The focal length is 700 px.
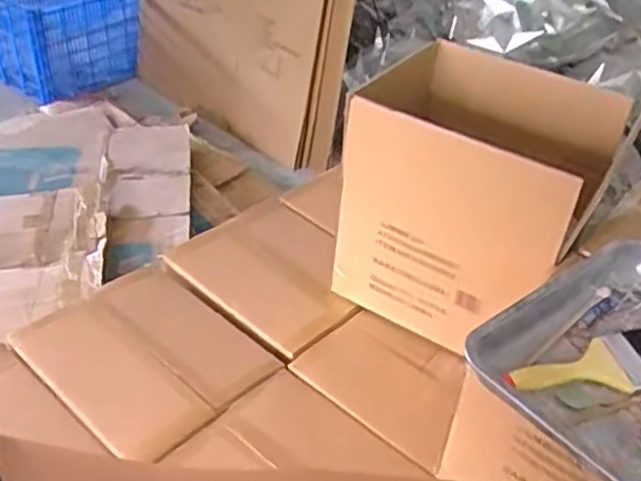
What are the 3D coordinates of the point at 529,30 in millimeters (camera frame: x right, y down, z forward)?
(689, -692, 2310)

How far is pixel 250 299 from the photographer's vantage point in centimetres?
114.2

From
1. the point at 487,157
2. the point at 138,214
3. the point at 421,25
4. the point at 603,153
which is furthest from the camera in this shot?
the point at 421,25

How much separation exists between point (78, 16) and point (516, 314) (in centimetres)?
247.4

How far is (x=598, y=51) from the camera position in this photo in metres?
2.466

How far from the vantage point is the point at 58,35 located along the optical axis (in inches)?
105.70

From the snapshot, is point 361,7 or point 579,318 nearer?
point 579,318

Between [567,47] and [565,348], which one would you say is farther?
[567,47]

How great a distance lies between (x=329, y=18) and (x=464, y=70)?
4.634ft

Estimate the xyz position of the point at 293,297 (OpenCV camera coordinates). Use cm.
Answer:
(-4.3, 9.3, 113.1)

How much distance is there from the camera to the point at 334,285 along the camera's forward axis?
1.129 m

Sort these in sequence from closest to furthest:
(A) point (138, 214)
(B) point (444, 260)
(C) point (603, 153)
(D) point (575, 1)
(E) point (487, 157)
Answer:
(E) point (487, 157) → (B) point (444, 260) → (C) point (603, 153) → (A) point (138, 214) → (D) point (575, 1)

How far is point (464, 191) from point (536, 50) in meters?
1.706

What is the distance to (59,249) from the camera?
1790 millimetres

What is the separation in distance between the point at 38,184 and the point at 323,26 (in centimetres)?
105.2

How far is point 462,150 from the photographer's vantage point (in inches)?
33.42

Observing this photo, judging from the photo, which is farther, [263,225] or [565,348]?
[263,225]

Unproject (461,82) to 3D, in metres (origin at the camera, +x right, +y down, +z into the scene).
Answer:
(0.213, -0.238, 1.060)

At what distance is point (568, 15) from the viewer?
232.1 centimetres

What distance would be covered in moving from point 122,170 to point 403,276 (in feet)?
4.215

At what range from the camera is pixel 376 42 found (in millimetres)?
2636

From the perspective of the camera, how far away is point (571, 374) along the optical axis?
0.715 m

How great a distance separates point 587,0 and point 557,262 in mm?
1685
